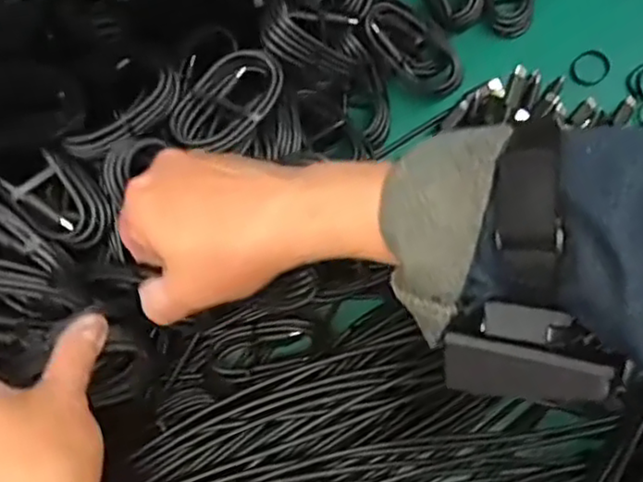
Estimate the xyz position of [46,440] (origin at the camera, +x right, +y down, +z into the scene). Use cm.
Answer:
(-11.5, 8.4, 28.5)

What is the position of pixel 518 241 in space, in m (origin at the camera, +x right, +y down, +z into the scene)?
(0.074, 0.000, 0.250)

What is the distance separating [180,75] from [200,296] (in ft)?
0.483

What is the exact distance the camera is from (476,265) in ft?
0.858

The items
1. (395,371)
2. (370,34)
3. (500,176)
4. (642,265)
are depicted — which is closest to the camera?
(642,265)

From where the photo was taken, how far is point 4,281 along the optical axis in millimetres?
339

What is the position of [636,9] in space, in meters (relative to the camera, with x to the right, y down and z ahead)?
(0.231, -0.169, 0.487)

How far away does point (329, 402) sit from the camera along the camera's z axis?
35.2cm

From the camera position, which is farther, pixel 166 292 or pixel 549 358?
pixel 166 292

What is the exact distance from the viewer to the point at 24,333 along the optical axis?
1.159 ft

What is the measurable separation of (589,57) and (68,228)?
36.4cm

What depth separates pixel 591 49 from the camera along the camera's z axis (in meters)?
0.481

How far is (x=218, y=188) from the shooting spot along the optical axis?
0.304m

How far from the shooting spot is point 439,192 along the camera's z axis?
261 mm

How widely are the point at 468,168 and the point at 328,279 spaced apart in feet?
0.472

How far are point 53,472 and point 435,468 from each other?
203 millimetres

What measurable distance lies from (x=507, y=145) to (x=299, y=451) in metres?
0.203

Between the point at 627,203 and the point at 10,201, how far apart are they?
294 mm

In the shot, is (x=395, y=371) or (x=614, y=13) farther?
(x=614, y=13)

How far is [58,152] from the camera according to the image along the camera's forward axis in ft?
1.179

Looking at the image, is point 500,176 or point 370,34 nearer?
point 500,176

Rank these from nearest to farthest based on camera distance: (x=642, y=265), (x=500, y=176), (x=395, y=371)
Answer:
(x=642, y=265) < (x=500, y=176) < (x=395, y=371)

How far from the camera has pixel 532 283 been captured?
0.255 m
